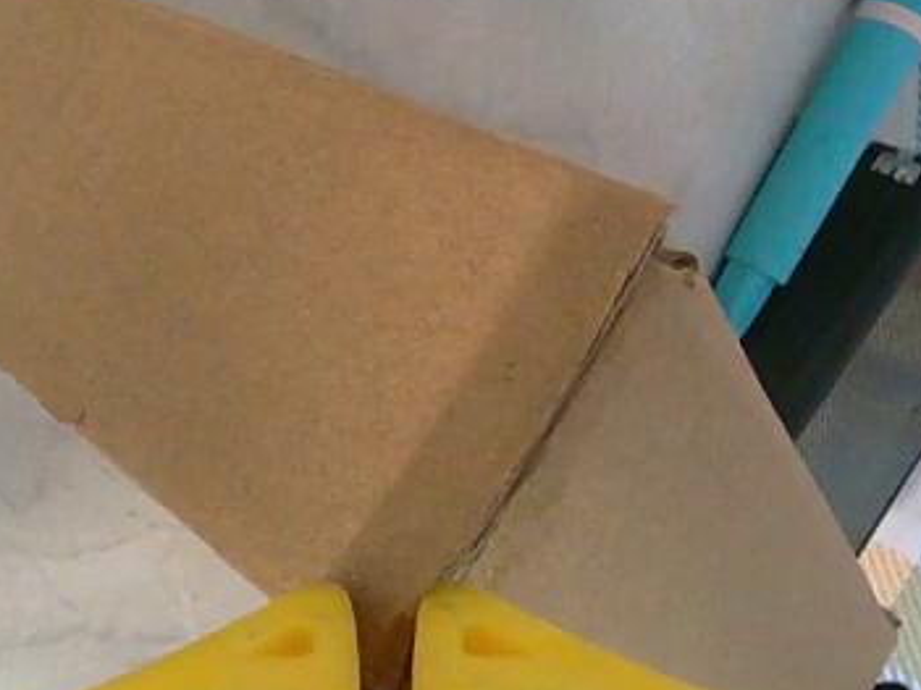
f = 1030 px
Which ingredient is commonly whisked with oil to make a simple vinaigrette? Vinegar
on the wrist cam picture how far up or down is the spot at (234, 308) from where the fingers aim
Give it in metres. 0.018 up
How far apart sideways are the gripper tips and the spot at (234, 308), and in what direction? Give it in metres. 0.016 to the left
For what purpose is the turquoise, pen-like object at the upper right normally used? Writing or drawing
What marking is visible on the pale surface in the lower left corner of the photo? Faint grey veining, resembling marble
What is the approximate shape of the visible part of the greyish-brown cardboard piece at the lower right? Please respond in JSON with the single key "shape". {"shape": "triangular"}
